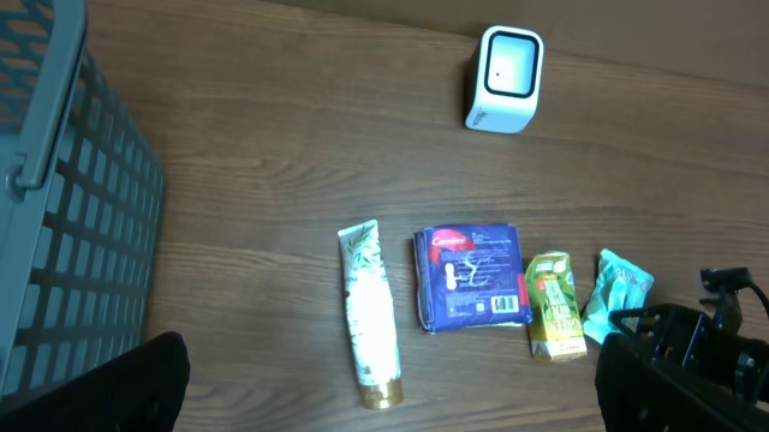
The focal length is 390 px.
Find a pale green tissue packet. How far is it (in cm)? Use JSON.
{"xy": [623, 281], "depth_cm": 52.0}
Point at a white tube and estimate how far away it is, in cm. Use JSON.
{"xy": [367, 287], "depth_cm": 44.9}
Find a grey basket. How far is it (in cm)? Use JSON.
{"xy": [81, 193], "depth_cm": 27.4}
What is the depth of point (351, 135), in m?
0.549
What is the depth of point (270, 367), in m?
0.460
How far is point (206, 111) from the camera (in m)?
0.527
